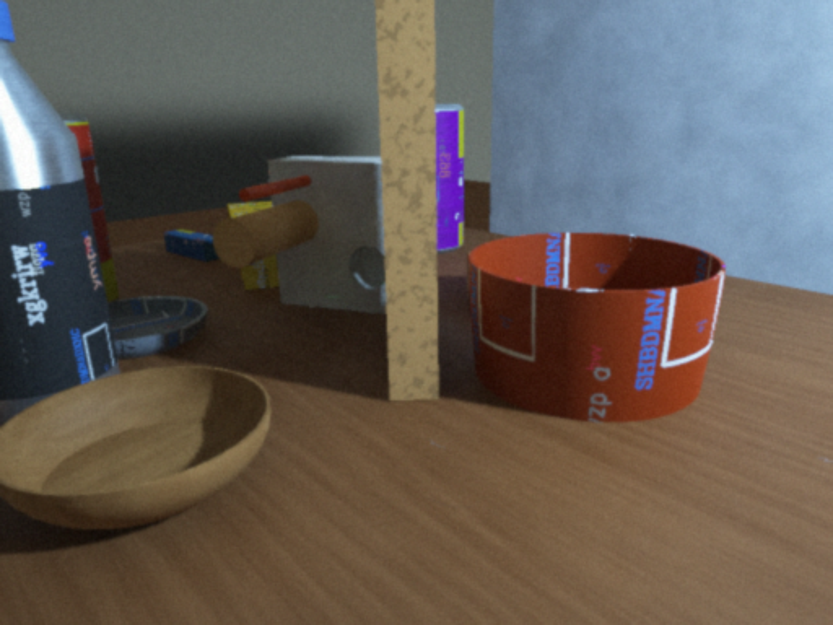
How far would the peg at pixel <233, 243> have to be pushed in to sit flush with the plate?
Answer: ~0.067 m
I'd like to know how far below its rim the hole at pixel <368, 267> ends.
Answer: ~0.017 m
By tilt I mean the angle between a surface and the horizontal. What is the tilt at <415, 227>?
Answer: ~90 deg
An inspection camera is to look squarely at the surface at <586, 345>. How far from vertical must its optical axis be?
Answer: ~87 deg
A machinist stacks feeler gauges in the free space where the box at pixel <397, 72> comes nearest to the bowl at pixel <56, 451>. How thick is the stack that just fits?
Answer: ~0.056 m
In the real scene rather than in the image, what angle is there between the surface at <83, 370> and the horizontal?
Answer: ~90 deg
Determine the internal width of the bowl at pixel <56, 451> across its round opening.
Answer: ~0.087 m
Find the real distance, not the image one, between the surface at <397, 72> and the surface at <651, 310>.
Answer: ~0.130 m
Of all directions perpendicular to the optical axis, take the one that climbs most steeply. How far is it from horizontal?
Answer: ~71 deg
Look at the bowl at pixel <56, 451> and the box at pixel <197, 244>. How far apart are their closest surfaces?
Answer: ~0.286 m
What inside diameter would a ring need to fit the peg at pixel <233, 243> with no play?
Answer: ~0.026 m
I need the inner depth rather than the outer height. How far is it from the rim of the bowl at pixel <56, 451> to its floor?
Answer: ~0.019 m
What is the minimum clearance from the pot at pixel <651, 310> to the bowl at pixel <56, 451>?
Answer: ~0.097 m
